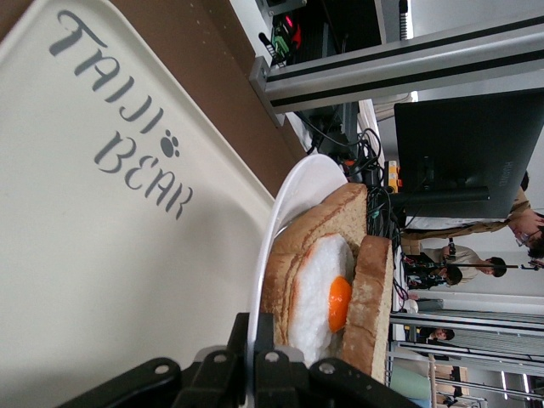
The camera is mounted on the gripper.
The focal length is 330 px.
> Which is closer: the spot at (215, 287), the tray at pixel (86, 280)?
The tray at pixel (86, 280).
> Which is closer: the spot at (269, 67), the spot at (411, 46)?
The spot at (411, 46).
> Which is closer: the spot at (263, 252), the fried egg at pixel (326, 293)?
The spot at (263, 252).
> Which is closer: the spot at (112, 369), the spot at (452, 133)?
The spot at (112, 369).
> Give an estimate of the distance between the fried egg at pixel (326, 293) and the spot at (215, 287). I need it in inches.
About 4.5 inches.
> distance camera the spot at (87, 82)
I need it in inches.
About 7.2 inches.
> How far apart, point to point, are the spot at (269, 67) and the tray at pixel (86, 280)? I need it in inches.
About 12.3 inches.
